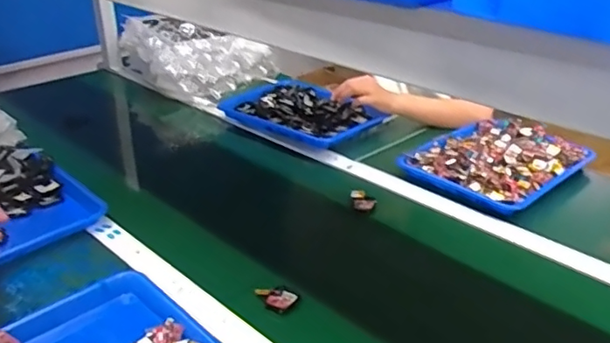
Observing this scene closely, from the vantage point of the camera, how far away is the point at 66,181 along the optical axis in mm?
986

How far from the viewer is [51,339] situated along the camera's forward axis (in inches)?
27.33

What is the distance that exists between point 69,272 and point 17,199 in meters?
0.203

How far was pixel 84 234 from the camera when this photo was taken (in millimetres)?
856

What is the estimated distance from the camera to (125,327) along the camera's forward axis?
748 millimetres

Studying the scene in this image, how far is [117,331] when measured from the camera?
0.744m

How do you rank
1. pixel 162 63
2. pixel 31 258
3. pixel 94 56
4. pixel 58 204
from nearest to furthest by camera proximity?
pixel 31 258, pixel 58 204, pixel 162 63, pixel 94 56

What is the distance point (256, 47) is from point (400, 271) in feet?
2.115

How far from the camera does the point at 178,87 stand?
4.272 feet

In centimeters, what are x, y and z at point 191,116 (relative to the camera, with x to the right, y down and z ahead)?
(-26.5, -12.8, 133.8)

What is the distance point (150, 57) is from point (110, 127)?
304 millimetres

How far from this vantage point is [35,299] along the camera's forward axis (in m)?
0.748

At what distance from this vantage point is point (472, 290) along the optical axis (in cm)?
128.1

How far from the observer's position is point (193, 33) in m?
1.363

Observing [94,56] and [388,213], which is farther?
[94,56]

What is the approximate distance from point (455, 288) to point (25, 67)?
5.287 ft

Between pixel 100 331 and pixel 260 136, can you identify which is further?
pixel 260 136

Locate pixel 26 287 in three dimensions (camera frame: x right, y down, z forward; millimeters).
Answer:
(-366, 152, 751)

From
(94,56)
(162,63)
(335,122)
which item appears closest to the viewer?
(335,122)

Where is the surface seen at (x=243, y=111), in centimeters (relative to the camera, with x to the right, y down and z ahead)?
(-13.1, -12.7, 121.5)

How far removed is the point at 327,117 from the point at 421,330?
55.9 centimetres

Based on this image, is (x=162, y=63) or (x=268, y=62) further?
(x=268, y=62)

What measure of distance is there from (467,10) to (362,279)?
1.059 metres
